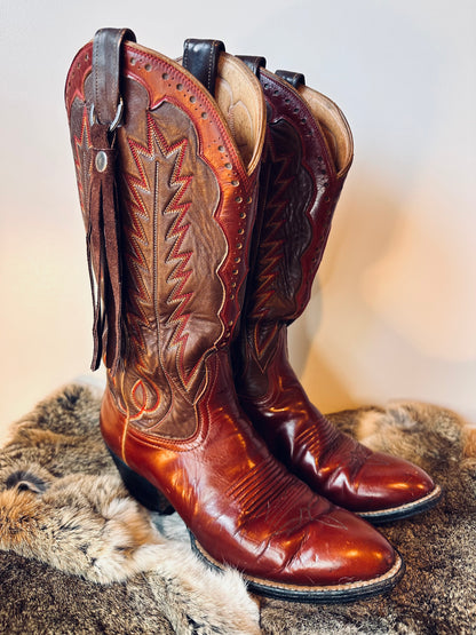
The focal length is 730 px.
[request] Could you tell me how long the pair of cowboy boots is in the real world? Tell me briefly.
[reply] At its longest, the pair of cowboy boots measures roughly 0.390 m.
